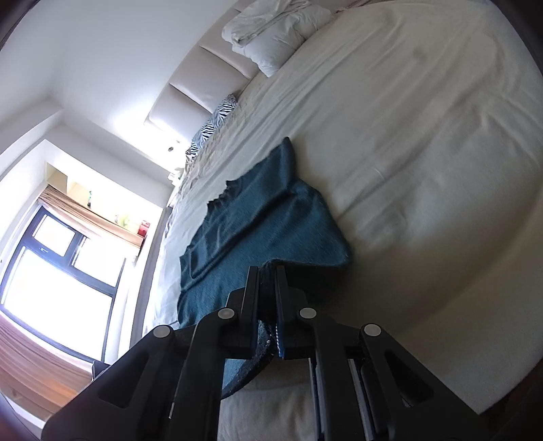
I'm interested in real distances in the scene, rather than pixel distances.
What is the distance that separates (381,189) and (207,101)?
1.778m

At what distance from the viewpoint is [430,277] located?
0.464 ft

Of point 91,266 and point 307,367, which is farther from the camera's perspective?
point 91,266

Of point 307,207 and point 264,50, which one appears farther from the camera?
point 264,50

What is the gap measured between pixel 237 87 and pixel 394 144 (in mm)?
1653

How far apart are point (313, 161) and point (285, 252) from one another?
17.2 centimetres

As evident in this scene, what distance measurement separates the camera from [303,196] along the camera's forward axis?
0.325 meters

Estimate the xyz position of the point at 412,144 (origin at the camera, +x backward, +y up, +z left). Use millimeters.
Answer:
(-208, 95, -186)

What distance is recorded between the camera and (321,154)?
348 millimetres

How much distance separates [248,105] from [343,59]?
0.721 m

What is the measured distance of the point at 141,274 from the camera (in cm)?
161.1

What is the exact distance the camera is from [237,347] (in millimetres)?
65

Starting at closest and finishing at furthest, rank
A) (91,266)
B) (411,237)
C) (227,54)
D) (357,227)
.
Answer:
(411,237)
(357,227)
(227,54)
(91,266)

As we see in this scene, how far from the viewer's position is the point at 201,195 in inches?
33.66

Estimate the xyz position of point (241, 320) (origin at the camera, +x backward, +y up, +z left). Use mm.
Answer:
(-78, -41, 10)

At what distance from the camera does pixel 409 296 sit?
0.490 ft

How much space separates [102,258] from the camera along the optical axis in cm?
213.8

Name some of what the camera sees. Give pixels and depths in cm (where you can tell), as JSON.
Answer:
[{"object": "sheet", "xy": [424, 153], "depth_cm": 19.0}, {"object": "teal garment", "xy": [258, 224], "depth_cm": 39.7}, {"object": "bright window", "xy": [51, 271]}]
